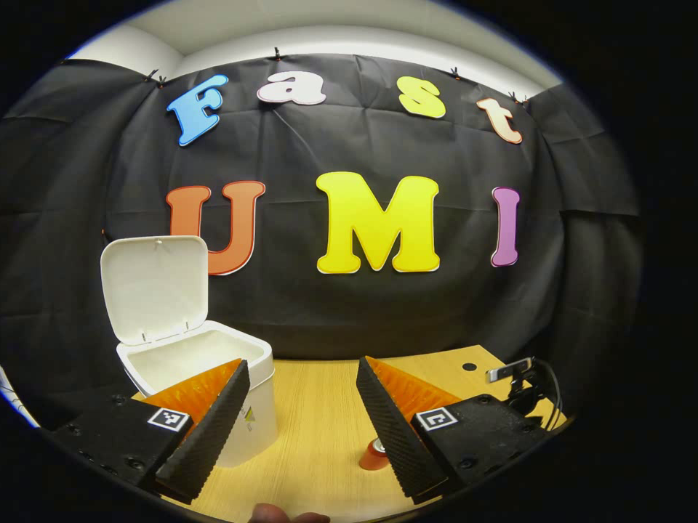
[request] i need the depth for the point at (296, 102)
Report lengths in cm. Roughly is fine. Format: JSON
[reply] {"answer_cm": 55}
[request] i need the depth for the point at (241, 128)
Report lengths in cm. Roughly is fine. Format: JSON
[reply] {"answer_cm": 53}
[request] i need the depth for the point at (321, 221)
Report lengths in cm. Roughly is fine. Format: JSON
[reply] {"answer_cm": 58}
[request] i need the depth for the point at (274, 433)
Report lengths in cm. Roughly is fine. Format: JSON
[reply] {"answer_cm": 31}
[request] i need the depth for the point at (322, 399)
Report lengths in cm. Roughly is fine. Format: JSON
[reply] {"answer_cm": 49}
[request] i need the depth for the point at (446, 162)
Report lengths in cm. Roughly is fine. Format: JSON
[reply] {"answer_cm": 61}
